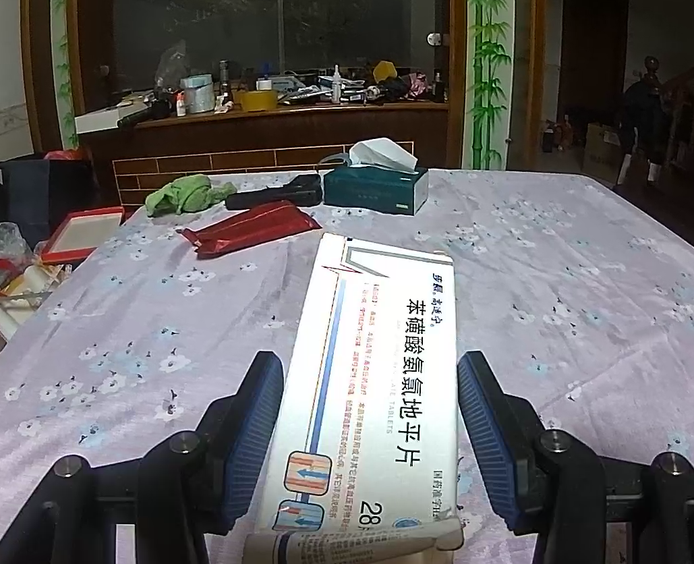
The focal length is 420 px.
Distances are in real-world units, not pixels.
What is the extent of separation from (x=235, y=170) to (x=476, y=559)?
115.6cm

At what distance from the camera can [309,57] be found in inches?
45.23

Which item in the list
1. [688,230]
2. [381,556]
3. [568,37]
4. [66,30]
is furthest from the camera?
[568,37]

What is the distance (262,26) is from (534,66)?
2.795 ft

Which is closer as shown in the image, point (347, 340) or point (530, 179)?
point (347, 340)

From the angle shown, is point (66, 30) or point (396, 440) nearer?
point (396, 440)

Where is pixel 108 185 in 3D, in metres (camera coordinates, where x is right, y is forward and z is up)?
(-0.815, 1.218, 0.311)

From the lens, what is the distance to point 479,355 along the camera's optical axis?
11.4 cm

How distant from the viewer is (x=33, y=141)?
1163 millimetres

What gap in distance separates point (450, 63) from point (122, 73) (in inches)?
44.46

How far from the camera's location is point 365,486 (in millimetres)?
99

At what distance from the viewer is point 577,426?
0.820 feet

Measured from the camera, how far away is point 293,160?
114.5 cm

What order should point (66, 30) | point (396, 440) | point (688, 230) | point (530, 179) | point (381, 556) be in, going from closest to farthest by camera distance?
point (381, 556), point (396, 440), point (530, 179), point (66, 30), point (688, 230)

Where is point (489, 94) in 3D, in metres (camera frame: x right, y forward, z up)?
(0.461, 1.198, 0.610)

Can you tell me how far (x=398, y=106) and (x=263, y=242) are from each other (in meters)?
0.750

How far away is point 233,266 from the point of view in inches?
18.86

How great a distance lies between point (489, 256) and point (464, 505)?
329 mm

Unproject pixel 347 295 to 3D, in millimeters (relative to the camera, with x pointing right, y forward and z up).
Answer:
(0, 138, -5)

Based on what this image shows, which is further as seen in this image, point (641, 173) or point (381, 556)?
point (641, 173)

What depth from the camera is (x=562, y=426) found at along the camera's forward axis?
0.253 metres

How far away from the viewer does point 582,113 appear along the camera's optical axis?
396.9 cm

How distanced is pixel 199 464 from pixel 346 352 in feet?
0.199
